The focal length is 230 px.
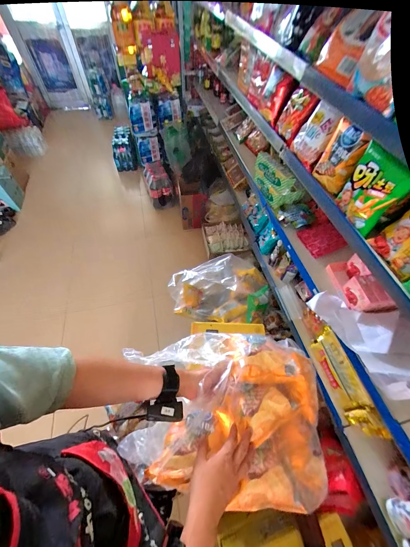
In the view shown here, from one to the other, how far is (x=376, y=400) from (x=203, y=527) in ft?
1.921

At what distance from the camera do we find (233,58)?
2.112 meters

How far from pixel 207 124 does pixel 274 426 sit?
2.708 meters

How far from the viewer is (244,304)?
1216 mm

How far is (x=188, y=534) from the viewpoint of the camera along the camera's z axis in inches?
12.69

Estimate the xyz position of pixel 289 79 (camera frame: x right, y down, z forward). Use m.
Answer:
(0.360, -0.822, 0.966)

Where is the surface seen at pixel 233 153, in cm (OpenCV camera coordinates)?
(22.6, -95.7, 181.3)

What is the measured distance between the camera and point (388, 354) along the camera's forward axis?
65.3 cm

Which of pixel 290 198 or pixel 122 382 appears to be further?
pixel 290 198

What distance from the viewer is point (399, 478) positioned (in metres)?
0.704

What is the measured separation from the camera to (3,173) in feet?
5.130

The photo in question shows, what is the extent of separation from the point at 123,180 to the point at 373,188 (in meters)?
2.301

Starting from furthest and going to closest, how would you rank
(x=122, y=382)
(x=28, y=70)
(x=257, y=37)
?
(x=28, y=70) > (x=257, y=37) > (x=122, y=382)

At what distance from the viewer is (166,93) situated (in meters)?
2.000

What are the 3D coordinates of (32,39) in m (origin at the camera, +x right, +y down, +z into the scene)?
(-0.897, -1.211, 1.179)

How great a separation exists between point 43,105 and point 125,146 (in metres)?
0.671

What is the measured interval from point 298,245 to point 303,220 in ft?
0.376

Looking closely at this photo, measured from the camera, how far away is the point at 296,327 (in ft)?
3.334

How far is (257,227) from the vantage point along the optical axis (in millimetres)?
1369

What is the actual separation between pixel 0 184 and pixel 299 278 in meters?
2.041

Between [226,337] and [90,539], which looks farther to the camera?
[226,337]

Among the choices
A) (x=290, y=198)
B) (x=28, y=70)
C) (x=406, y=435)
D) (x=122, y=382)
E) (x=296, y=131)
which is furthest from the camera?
(x=28, y=70)

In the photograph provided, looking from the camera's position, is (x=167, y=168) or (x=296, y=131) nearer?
(x=296, y=131)
